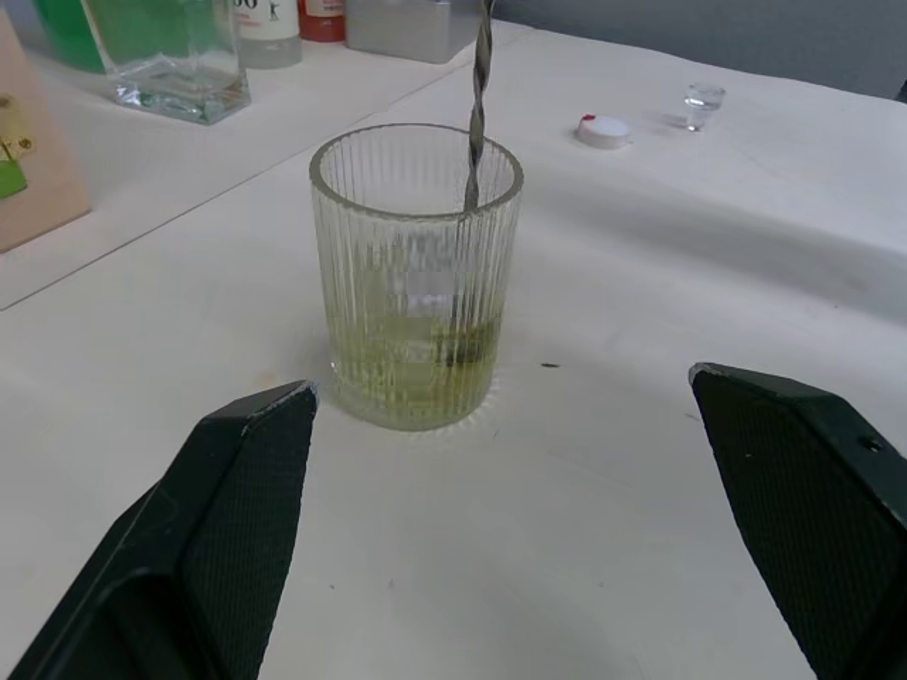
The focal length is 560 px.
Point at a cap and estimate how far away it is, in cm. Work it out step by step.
Position in the image: (601, 129)
Edge pixels: (574, 130), (628, 135)
Size in pixels = sqrt((628 - 574)**2 + (135 - 130)**2) = 54 px
True size ~ 3.9 cm
Depth = focal length * true size / size in pixels = 560 * 3.9 / 54 = 40.4 cm
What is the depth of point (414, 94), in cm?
47.0
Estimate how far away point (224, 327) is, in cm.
25.2
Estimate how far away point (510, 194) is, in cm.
17.0
